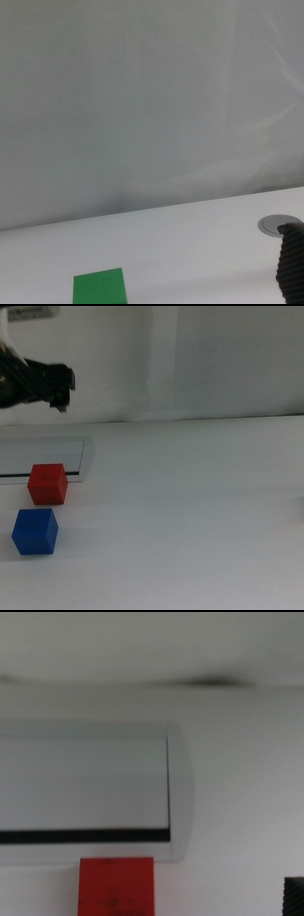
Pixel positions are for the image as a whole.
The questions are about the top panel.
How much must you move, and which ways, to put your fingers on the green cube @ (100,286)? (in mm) 15 to the left; 182 down; 209 forward
